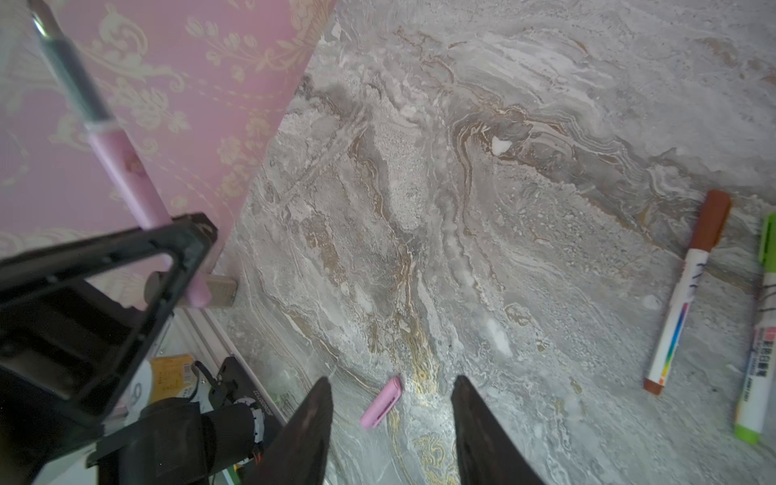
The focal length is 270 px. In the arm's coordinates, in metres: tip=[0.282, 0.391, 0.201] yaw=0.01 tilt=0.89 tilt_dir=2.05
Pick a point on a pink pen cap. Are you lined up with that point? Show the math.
Pink pen cap: pixel (386, 399)
Where the gripper would land if lowered straight down: (487, 353)
Error right in the image ≈ -0.103 m
Error up in the image ≈ -0.045 m
Image right, in the arm's axes = (cos(yaw), sin(yaw)) = (cos(0.01), sin(0.01)) = (1.000, 0.010)
Image up, in the arm's axes = (-sin(yaw), cos(yaw)) = (-0.010, 1.000)
Move = error right × image right + error up × image up = -0.103 × (1.000, 0.010) + (-0.045) × (-0.010, 1.000) = (-0.103, -0.046) m
Target = tip + move = (0.282, 0.391) + (-0.103, -0.046) = (0.179, 0.345) m
Distance to move = √((-0.103)² + (-0.046)²) = 0.113 m
Lined up (within 0.02 m)? 0.113 ≥ 0.02, so no
